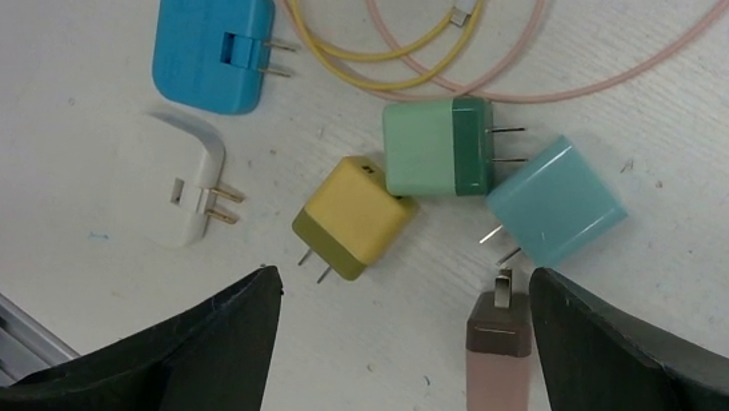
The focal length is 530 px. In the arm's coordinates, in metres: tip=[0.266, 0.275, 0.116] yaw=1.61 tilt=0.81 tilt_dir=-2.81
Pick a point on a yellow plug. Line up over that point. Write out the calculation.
Yellow plug: at (349, 223)
Spot straight below the gripper: (469, 232)
Error right in the image ~ -0.050 m
Error up in the image ~ 0.006 m
Image right, in the arm's axes = (cos(yaw), sin(yaw)) = (cos(1.61), sin(1.61)) = (-0.039, 0.999)
Image up, in the arm's axes = (-sin(yaw), cos(yaw)) = (-0.999, -0.039)
Move = error right * image right + error up * image up = -0.050 * (-0.039, 0.999) + 0.006 * (-0.999, -0.039) = (-0.004, -0.050) m
Target = tip + move = (0.266, 0.275) + (-0.004, -0.050) = (0.262, 0.225) m
Distance to move = sqrt((-0.004)**2 + (-0.050)**2) = 0.050 m
Lined up already (within 0.02 m)? 0.050 >= 0.02, so no
